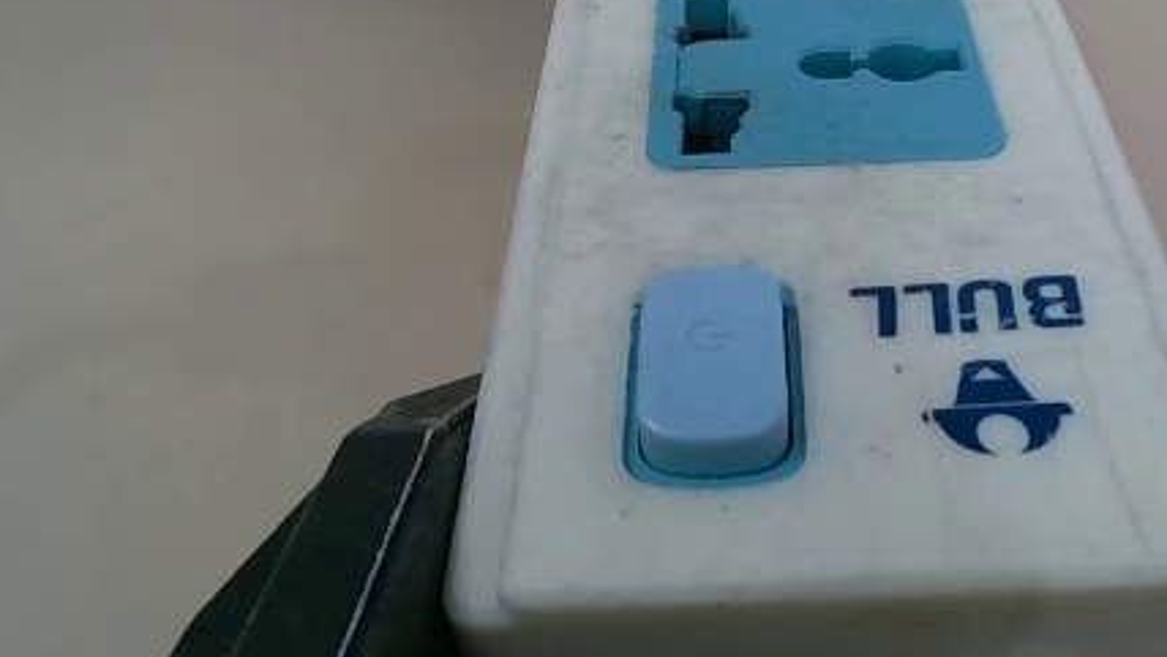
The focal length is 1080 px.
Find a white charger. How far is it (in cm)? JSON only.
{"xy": [860, 478], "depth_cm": 7.1}
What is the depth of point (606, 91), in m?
0.105
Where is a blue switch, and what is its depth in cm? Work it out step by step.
Location: (710, 415)
Edge pixels: (633, 373), (789, 373)
Span in pixels = 789 - 633 = 156 px
Physical span ≈ 1.1 cm
Depth = focal length × physical span / span in pixels = 1080 × 1.1 / 156 = 7.6 cm
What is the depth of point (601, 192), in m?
0.093
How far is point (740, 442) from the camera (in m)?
0.070
